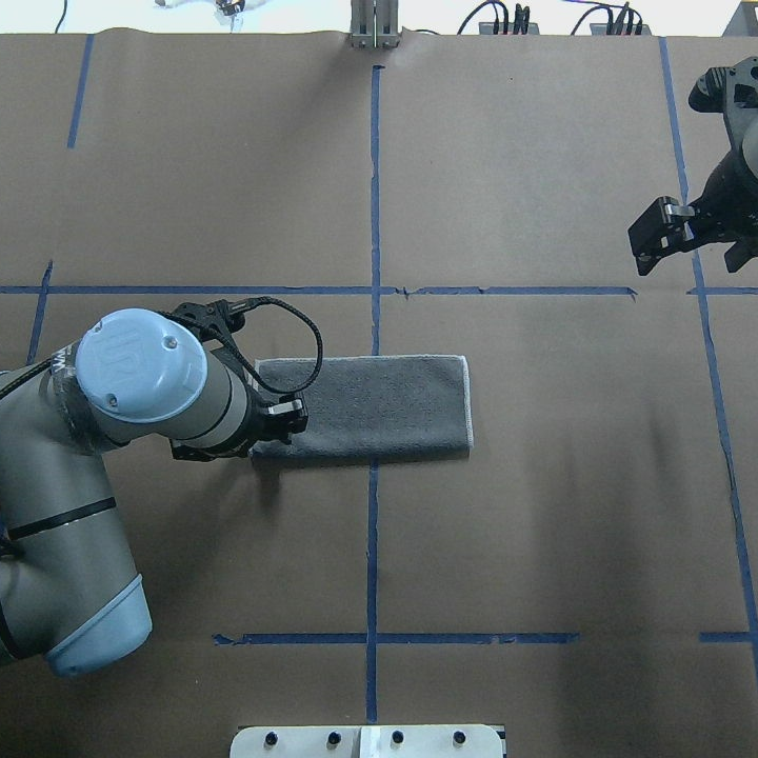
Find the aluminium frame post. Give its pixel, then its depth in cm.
(374, 23), 99.1 cm
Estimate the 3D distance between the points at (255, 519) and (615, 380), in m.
0.44
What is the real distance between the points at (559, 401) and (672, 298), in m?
0.20
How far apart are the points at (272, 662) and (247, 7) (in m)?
1.00
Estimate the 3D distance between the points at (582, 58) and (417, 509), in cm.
67.4
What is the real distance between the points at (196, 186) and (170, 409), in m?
0.52
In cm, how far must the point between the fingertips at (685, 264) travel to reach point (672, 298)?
17.8
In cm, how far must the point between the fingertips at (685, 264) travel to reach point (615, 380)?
17.9
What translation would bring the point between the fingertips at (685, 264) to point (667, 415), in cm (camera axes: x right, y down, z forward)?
2.8, 15.4, 12.3
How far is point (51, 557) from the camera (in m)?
0.51
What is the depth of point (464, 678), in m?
0.74
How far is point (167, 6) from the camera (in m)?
1.20
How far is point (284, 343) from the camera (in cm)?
86.9
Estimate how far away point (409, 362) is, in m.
0.86
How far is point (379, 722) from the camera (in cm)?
71.7
